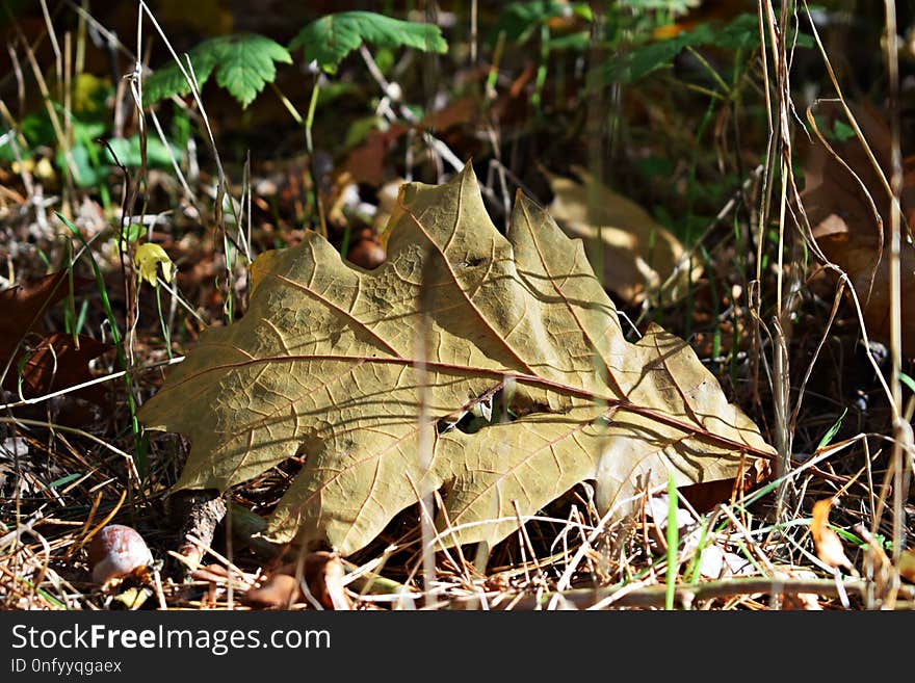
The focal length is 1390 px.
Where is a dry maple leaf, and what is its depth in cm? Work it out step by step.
Pixel: (478, 347)
Endpoints: (172, 378), (754, 425)
Size in pixels = sqrt((754 - 172)^2 + (425 - 378)^2) = 584 px
Physical size: about 15.1 cm
Depth = focal length * physical size / size in pixels = 1390 * 15.1 / 584 = 35.9 cm
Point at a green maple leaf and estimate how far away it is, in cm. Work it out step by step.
Pixel: (362, 30)
Endpoints: (289, 45), (441, 32)
Size in pixels = sqrt((441 - 289)^2 + (45 - 32)^2) = 153 px
Physical size: about 5.0 cm
Depth = focal length * physical size / size in pixels = 1390 * 5.0 / 153 = 45.4 cm
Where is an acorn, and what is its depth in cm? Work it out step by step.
Pixel: (118, 553)
Endpoints: (89, 566), (145, 541)
Size in pixels = sqrt((145 - 89)^2 + (566 - 541)^2) = 61 px
Physical size: about 1.5 cm
Depth = focal length * physical size / size in pixels = 1390 * 1.5 / 61 = 34.2 cm
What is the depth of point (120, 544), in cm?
33.9
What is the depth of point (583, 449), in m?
0.353
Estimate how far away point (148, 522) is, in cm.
36.6
